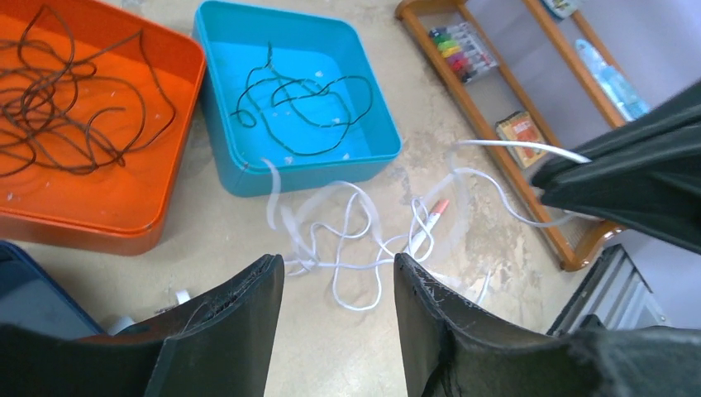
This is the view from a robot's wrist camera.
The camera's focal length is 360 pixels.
**Euclidean distance, fingertips → the orange tray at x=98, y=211 (cm)?**
23.2cm

